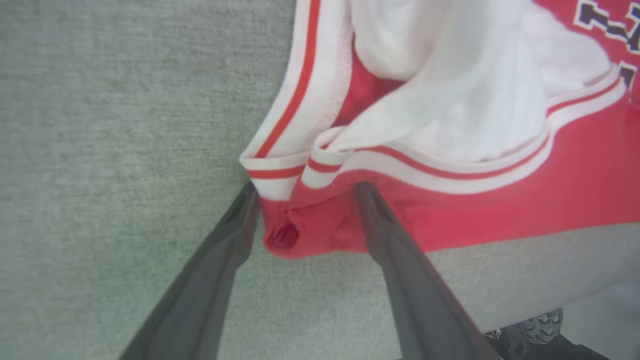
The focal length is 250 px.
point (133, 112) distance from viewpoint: 8.0 cm.
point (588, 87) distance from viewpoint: 11.6 cm.
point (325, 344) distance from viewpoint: 12.4 cm.
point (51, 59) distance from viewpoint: 7.2 cm.
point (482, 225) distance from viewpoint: 13.1 cm.
